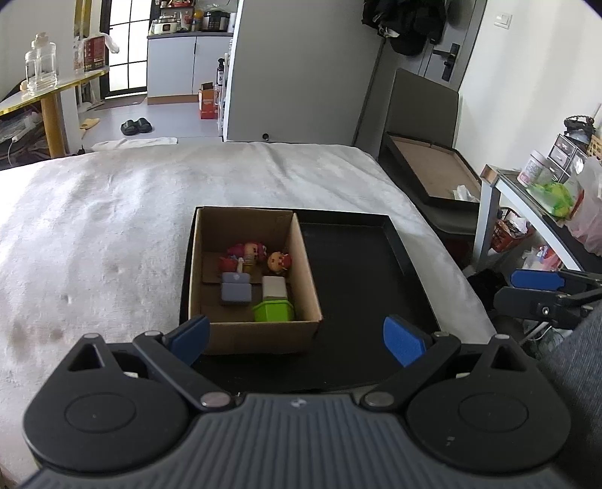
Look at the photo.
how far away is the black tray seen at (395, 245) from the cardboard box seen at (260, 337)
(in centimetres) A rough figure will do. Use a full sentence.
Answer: The real-world distance between the cardboard box seen at (260, 337) and the black tray seen at (395, 245) is approximately 35 centimeters.
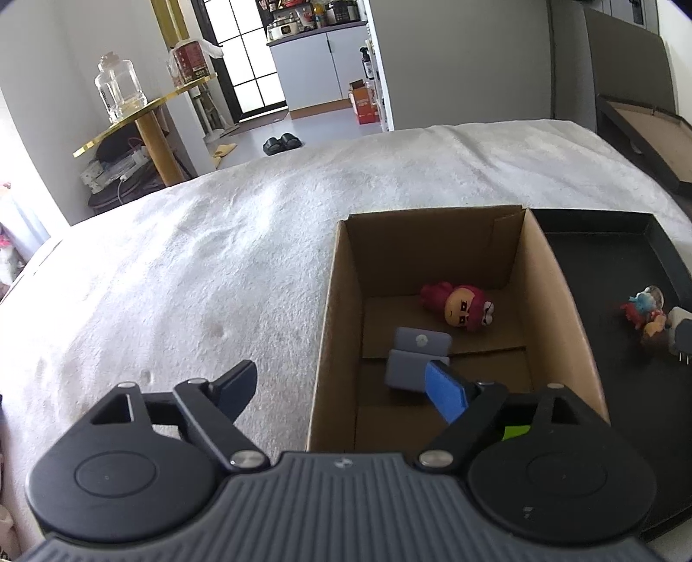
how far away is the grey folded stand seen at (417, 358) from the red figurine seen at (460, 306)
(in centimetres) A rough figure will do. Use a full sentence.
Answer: The real-world distance between the red figurine seen at (460, 306) and the grey folded stand seen at (417, 358) is approximately 6 centimeters.
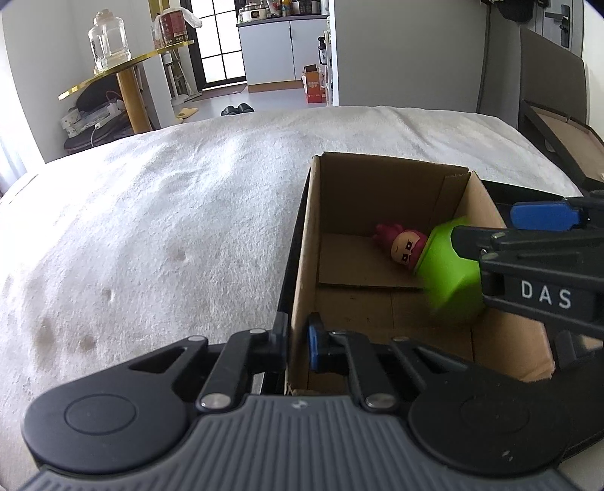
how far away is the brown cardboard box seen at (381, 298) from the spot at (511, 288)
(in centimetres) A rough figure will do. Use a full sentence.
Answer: The real-world distance between the spot at (511, 288) and the brown cardboard box seen at (381, 298) is approximately 15 centimeters.
